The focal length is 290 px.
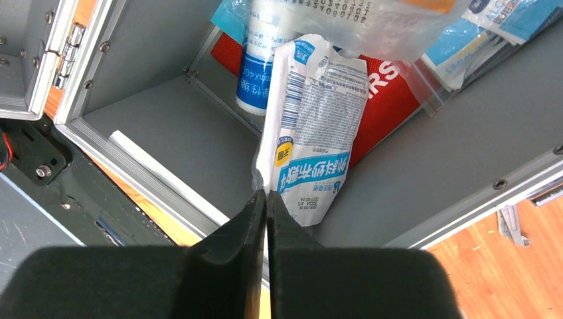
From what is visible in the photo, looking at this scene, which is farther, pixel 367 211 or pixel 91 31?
pixel 367 211

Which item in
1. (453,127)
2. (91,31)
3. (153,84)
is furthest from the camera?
(153,84)

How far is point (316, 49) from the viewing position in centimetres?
14.8

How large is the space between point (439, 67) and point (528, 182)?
0.296ft

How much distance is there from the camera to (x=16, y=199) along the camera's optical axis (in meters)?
0.354

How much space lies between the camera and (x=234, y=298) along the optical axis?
0.054m

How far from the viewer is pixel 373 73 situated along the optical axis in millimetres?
189

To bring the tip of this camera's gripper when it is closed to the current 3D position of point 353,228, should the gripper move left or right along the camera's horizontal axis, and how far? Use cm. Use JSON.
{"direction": "right", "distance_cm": 4.8}

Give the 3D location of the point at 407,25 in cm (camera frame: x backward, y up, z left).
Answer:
(-15.0, 7.0, -6.8)

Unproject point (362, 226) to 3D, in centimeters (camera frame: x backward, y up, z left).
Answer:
(-15.8, -3.8, -4.6)

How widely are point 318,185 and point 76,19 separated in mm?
146

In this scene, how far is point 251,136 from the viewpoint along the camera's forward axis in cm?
23.1

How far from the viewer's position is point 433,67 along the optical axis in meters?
0.164

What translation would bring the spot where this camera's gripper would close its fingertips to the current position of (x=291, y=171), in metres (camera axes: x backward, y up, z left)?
(-0.013, 0.012, -0.013)

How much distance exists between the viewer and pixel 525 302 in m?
0.264

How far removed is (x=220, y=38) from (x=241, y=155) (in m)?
0.085

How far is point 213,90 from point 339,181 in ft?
0.400

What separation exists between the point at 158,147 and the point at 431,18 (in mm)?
156

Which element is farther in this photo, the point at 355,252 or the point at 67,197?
the point at 67,197

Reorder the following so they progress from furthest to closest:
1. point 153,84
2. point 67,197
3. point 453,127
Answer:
point 67,197 → point 153,84 → point 453,127

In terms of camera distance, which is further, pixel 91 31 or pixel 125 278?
pixel 91 31

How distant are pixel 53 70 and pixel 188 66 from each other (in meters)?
0.117

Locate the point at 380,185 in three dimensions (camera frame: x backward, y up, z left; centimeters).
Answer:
(-17.2, -1.7, -6.1)

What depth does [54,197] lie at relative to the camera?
33.7 cm

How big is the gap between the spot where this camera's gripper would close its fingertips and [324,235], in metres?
0.059

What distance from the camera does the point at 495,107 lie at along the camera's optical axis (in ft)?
0.446

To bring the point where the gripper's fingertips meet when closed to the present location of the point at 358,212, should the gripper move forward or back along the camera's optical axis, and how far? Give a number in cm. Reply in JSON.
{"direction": "forward", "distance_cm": 2.2}
